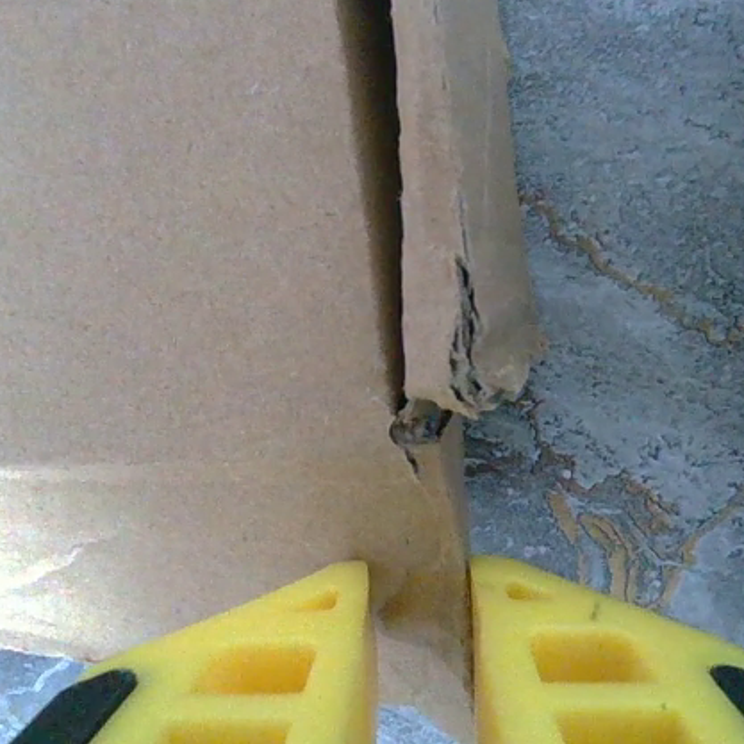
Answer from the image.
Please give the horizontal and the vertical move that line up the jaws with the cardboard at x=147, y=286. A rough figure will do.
4 centimeters left, then 4 centimeters up
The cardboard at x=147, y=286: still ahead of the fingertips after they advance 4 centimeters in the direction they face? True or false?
false
